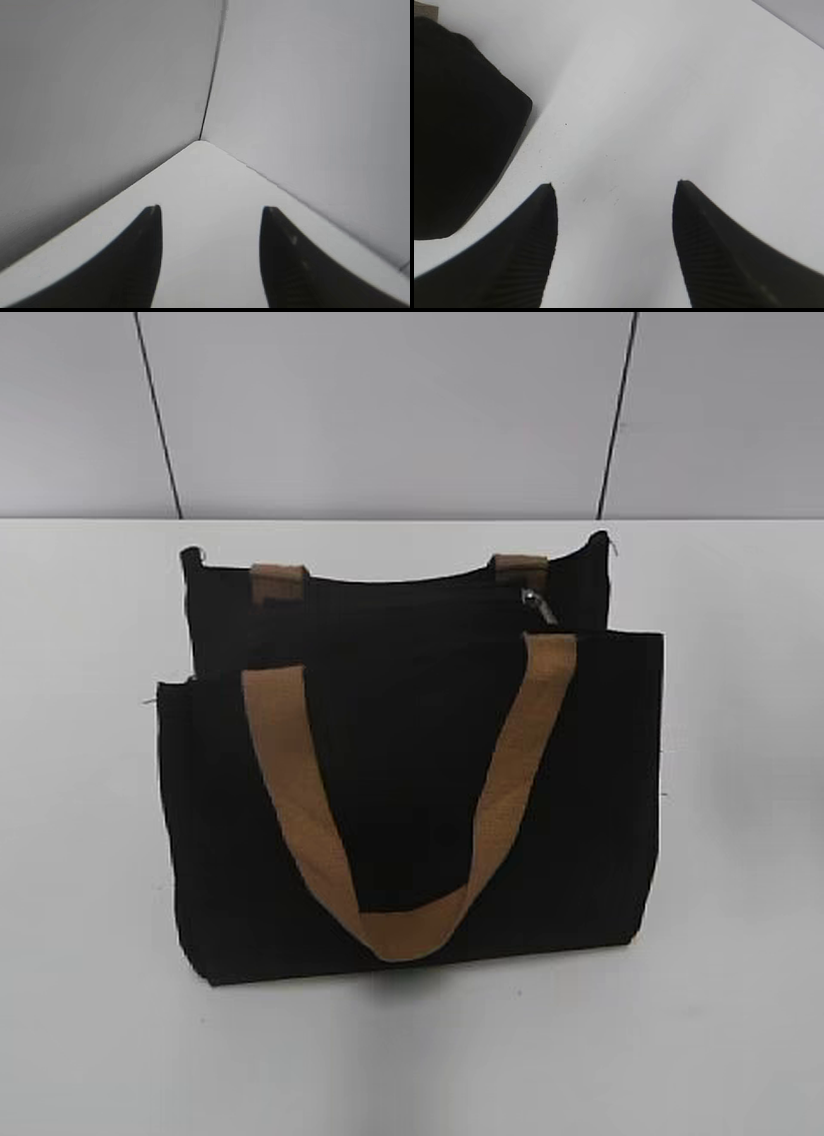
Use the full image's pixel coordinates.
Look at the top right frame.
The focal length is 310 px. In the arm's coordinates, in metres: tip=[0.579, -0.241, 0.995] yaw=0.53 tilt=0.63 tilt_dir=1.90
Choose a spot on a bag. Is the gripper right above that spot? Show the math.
Bag: at (459, 121)
Going straight down, the gripper lands at: (585, 205)
Gap right in the image: about -0.088 m
Gap up in the image: about 0.054 m
Image right, in the arm's axes = (cos(yaw), sin(yaw)) = (cos(0.53), sin(0.53)) = (0.863, 0.506)
Image up, in the arm's axes = (-sin(yaw), cos(yaw)) = (-0.506, 0.863)
Move = gap right * image right + gap up * image up = -0.088 * (0.863, 0.506) + 0.054 * (-0.506, 0.863) = (-0.103, 0.002) m
Goal = tip + move = (0.579, -0.241) + (-0.103, 0.002) = (0.476, -0.239) m
Distance to move = sqrt((-0.103)^2 + 0.002^2) = 0.103 m
Lined up (within 0.02 m)? 0.103 >= 0.02, so no
